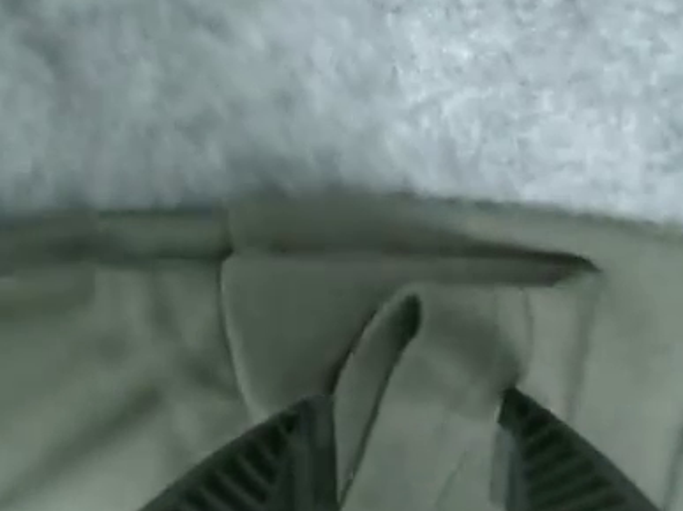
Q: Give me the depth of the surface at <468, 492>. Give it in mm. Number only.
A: 135
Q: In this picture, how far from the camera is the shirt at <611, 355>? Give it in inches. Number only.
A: 5.1
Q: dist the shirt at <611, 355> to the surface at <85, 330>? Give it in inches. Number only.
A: 3.4
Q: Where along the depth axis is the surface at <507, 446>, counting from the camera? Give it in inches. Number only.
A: 4.6
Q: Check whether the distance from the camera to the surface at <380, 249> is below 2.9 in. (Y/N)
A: N.
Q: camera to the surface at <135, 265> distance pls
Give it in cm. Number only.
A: 13.0
